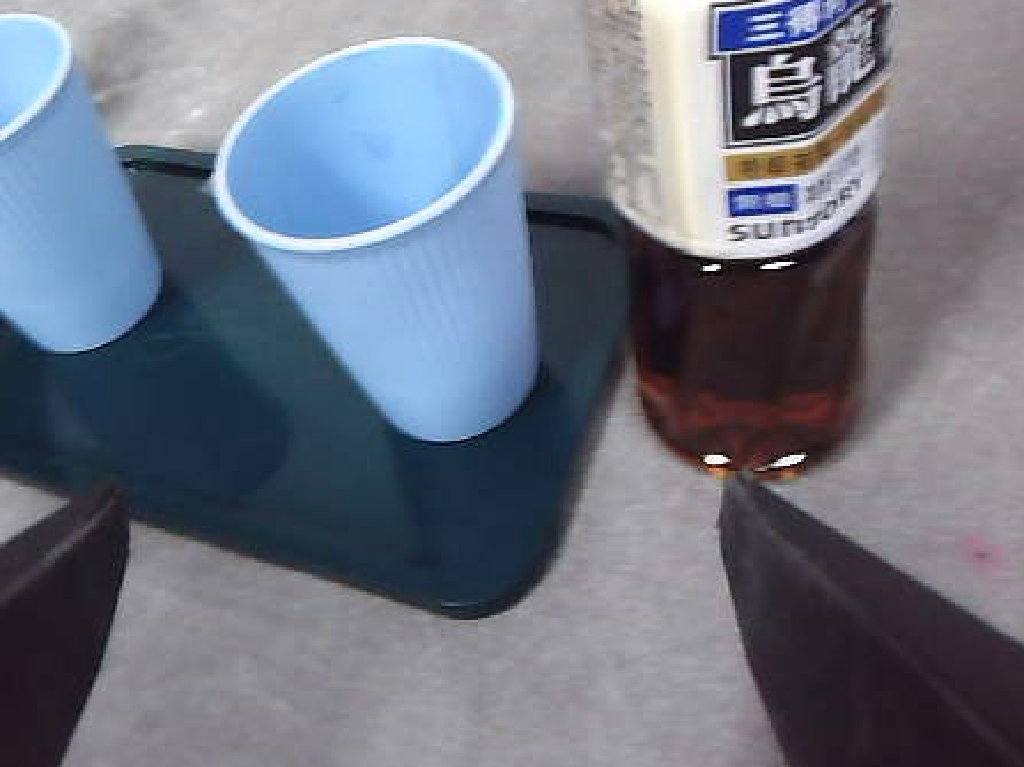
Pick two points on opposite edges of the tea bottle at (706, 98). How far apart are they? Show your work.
True size ~ 5.8 cm
Opposite edges: (598, 98), (885, 98)
Size in the image = 885 - 598 = 287 px
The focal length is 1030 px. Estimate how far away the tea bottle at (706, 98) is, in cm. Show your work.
Distance = focal length * true size / size in the image = 1030 * 5.8 / 287 = 20.8 cm
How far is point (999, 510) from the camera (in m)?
0.278
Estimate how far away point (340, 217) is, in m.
0.328
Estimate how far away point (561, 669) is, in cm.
27.8
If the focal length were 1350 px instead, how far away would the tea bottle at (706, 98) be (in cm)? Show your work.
Distance = focal length * true size / size in the image = 1350 * 5.8 / 287 = 27.3 cm
